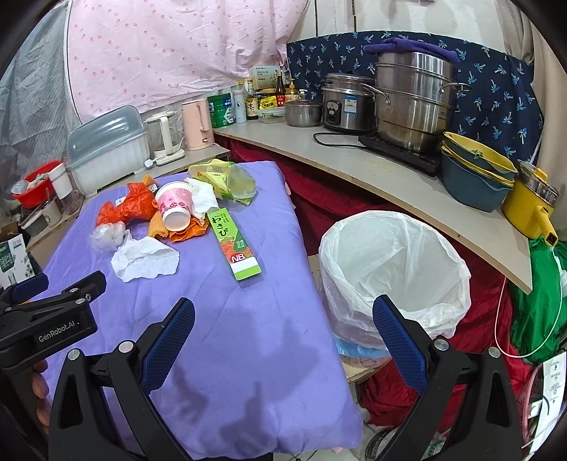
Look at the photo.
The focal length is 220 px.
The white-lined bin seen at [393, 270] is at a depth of 44.8 cm.
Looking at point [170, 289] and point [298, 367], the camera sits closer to point [298, 367].
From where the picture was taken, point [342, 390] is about 20.0 cm away.
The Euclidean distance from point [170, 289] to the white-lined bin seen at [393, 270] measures 44.6 cm.
